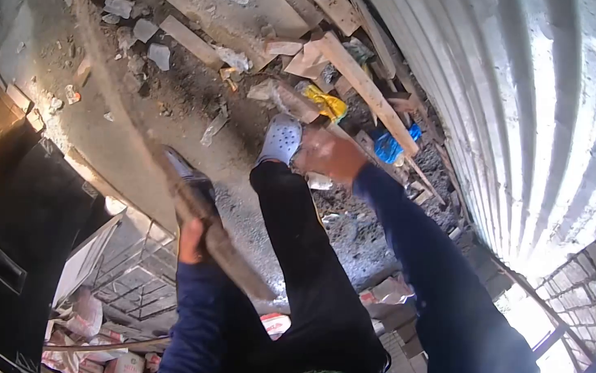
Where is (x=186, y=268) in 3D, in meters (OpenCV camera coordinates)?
(-0.191, 0.143, 0.388)

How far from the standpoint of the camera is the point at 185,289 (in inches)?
14.54

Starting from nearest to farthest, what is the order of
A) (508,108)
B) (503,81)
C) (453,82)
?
(503,81) → (508,108) → (453,82)

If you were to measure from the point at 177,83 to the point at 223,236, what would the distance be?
1.855 ft

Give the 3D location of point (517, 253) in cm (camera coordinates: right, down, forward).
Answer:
(120.8, 39.4, 94.6)

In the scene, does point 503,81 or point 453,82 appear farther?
point 453,82

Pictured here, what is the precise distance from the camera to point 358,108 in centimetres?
90.6

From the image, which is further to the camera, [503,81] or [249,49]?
[249,49]

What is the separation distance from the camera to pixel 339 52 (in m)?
0.635

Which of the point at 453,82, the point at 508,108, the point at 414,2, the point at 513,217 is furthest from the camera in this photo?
the point at 513,217

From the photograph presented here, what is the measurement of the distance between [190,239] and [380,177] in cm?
32.7

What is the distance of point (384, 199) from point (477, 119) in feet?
1.172

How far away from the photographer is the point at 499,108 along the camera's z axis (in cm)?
31.8

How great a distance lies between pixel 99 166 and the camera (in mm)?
769

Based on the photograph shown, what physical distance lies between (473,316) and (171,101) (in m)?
0.935

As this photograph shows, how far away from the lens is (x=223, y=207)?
1.011 metres

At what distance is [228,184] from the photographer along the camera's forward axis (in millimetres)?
962

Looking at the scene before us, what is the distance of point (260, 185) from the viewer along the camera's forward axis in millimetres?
739

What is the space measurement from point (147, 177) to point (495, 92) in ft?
3.582

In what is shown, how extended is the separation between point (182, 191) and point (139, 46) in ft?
1.837

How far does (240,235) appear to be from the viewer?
1.140m

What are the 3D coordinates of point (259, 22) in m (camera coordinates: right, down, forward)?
(-0.106, -0.458, 0.589)
